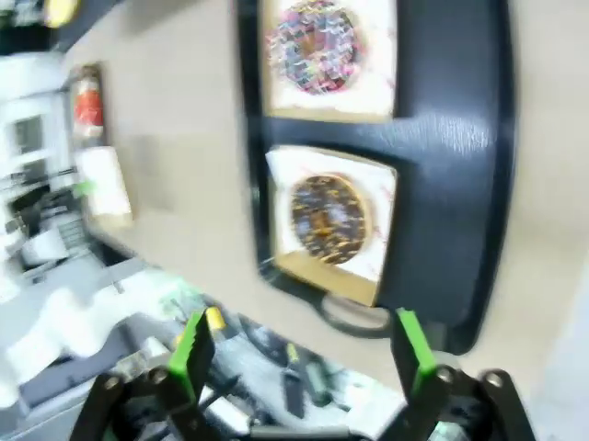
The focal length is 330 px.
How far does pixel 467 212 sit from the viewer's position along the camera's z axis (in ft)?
0.889

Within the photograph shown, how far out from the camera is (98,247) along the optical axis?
157.8 centimetres

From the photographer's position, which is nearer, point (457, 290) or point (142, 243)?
point (457, 290)

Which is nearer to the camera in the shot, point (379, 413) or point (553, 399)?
point (553, 399)

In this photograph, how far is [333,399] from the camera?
2.190 feet

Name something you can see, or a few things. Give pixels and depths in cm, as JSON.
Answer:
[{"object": "chocolate donut", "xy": [327, 220], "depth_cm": 33.4}, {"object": "sprinkled donut", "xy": [317, 38], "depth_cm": 26.3}]

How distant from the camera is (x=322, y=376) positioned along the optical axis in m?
0.669

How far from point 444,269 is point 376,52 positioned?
0.688 feet

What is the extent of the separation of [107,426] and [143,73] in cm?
62.0

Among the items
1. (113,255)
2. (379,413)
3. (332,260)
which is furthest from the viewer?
(113,255)

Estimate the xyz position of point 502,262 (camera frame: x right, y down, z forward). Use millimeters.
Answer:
(192, 32, 265)

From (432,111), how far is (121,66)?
0.632 m

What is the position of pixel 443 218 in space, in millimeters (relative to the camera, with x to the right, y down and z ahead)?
(137, -9, 288)

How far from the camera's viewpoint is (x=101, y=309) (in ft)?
2.740

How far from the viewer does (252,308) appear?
538 millimetres

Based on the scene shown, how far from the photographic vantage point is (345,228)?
32.4 centimetres

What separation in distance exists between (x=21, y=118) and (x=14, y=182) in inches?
28.83

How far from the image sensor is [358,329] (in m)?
0.359
